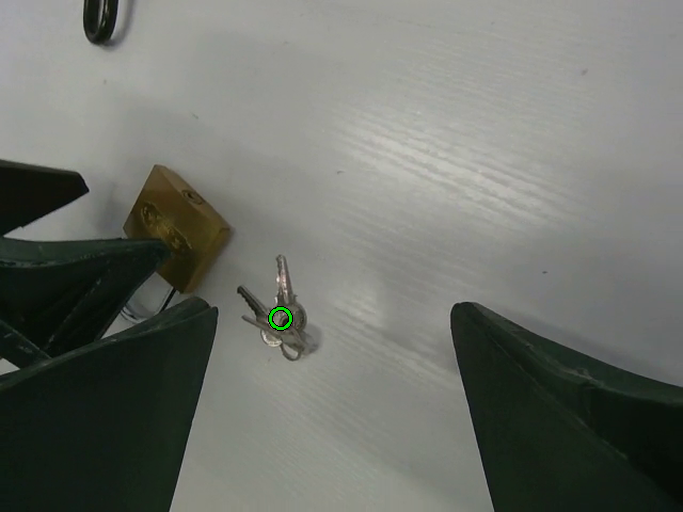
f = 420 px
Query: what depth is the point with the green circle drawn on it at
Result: 9.1 in from the camera.
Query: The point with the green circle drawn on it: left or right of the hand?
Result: Left, I think.
